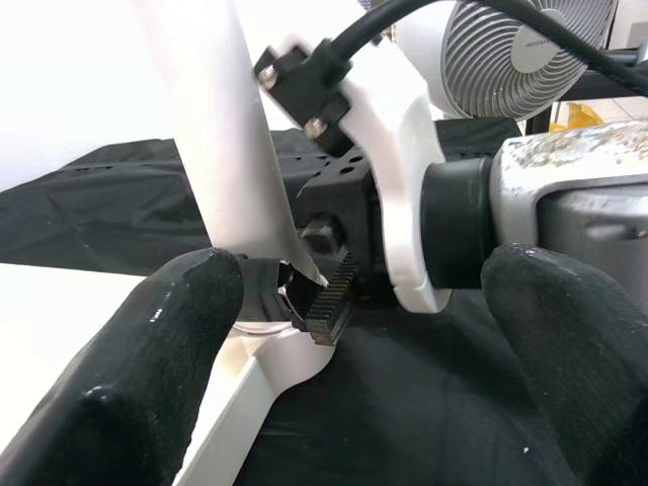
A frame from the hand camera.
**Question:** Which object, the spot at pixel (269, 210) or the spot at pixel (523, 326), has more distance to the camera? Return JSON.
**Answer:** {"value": "spot at pixel (269, 210)"}

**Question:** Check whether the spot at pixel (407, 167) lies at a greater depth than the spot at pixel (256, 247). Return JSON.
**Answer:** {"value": false}

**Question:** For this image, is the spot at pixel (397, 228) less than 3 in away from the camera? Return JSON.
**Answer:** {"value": false}

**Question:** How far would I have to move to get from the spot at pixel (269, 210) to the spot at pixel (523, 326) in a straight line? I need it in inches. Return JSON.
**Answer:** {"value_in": 3.7}

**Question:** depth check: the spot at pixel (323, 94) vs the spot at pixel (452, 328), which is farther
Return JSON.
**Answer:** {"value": "spot at pixel (452, 328)"}

